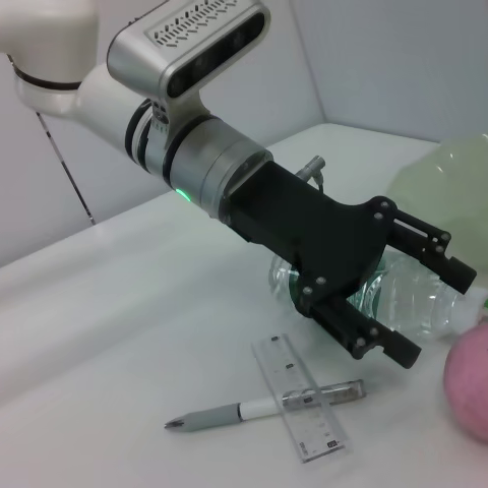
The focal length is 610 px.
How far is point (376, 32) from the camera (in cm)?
76.5
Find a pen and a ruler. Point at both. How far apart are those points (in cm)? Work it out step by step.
Pen: at (346, 391), depth ≈ 39.8 cm
Ruler: at (314, 429), depth ≈ 36.8 cm
Offset across the image ≈ 2.6 cm
Depth offset = 39.8 - 36.8 = 3.0 cm
Total distance = √(offset across the image² + depth offset²) = √(2.6² + 3.0²) = 4.0 cm
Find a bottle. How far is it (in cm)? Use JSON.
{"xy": [405, 295], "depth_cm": 42.2}
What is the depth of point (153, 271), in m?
0.672
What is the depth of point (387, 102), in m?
0.817
